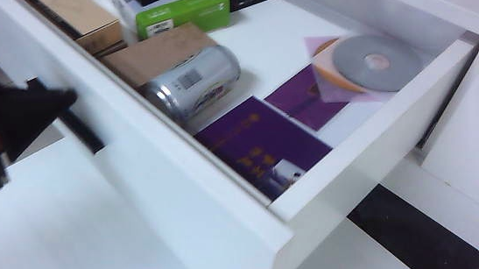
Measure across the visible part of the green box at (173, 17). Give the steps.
Physical size ≈ 15.0 cm
Endpoints: (136, 27), (229, 3)
Size in the image = √((229 - 136)² + (27 - 3)²) = 96 px
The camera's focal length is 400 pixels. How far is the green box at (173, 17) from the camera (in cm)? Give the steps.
Distance from the camera = focal length · physical size / size in the image = 400 · 15.0 / 96 = 62.5 cm
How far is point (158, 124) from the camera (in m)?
0.321
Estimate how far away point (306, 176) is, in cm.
30.7
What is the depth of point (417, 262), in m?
0.584
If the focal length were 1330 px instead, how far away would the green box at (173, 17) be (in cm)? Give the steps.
Distance from the camera = focal length · physical size / size in the image = 1330 · 15.0 / 96 = 207.8 cm
